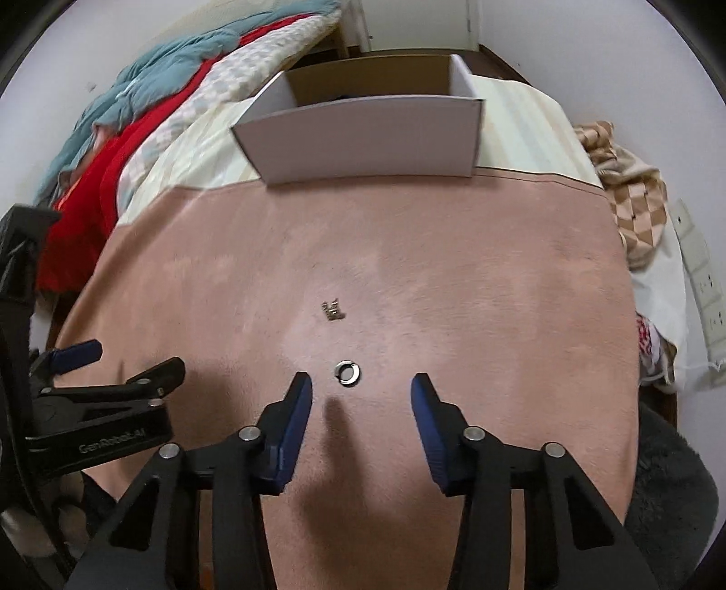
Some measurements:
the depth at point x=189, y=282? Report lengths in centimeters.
19.9cm
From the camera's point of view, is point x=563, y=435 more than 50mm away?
yes
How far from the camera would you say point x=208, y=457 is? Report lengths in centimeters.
6.8cm
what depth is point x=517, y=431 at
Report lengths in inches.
4.7in
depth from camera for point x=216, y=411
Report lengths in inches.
6.0in
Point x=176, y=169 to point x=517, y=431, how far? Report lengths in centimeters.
45.0cm
